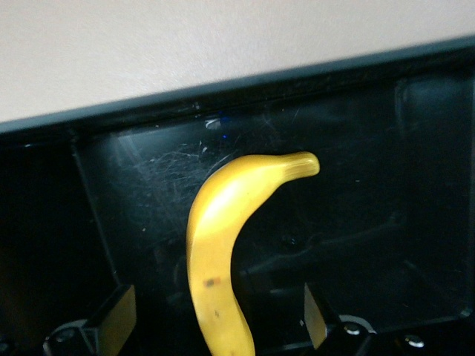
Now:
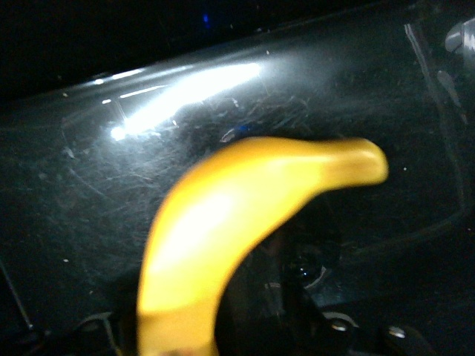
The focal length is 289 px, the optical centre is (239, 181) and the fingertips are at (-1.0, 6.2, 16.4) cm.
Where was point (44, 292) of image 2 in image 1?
[125, 251]
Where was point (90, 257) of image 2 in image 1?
[160, 228]
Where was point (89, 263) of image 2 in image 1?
[159, 232]
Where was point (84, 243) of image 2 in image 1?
[158, 219]
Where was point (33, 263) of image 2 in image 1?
[121, 231]
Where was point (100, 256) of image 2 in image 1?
[167, 228]
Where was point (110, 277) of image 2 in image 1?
[172, 242]
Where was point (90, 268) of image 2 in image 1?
[159, 235]
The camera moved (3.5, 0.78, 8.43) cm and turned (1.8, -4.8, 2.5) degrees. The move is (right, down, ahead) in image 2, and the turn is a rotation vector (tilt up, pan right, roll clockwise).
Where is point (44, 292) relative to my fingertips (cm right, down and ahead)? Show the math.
Same point in image 1: (125, 251)
Lens distortion: small
Corrected for the turn = (125, 251) rotated by (-1.8, 4.8, -2.5) degrees = (155, 263)
Shift in x = 155 - 44 = 111 px
Pixels from centre = 155 - 239 = -84 px
Depth = (focal length · move right - pixels from centre · move ahead) / shift = (289 · 3.5 - (-84) · 8.43) / 111 = (1011.5 - (-708.12)) / 111 = 1719.62 / 111 = 15.5 cm
Right of the camera ≈ -10.6 cm
Down from the camera ≈ 6.1 cm
Offset = (right, down, depth) - fingertips = (-10.6, 6.1, 15.5) - (-1.0, 6.2, 16.4) = (-9.6, -0.1, -0.9) cm
Is that point where the fingertips would close? no
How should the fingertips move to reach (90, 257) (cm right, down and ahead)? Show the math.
Same point in image 1: (160, 228)
Lens distortion: small
Corrected for the turn = (160, 228) rotated by (-1.8, 4.8, -2.5) degrees = (187, 239)
Shift in x = 187 - 90 = 97 px
Pixels from centre = 187 - 239 = -52 px
Depth = (focal length · move right - pixels from centre · move ahead) / shift = (289 · 3.5 - (-52) · 8.43) / 97 = (1011.5 - (-438.36)) / 97 = 1449.86 / 97 = 14.9 cm
Right of the camera = (x - centre x) · depth / focal length = (90 - 239) · 14.9 / 289 = -7.7 cm
Down from the camera = (y - centre y) · depth / focal length = (257 - 181) · 14.9 / 289 = 3.9 cm
Offset = (right, down, depth) - fingertips = (-7.7, 3.9, 14.9) - (-1.0, 6.2, 16.4) = (-6.7, -2.3, -1.5) cm
Is that point where the fingertips would close? no
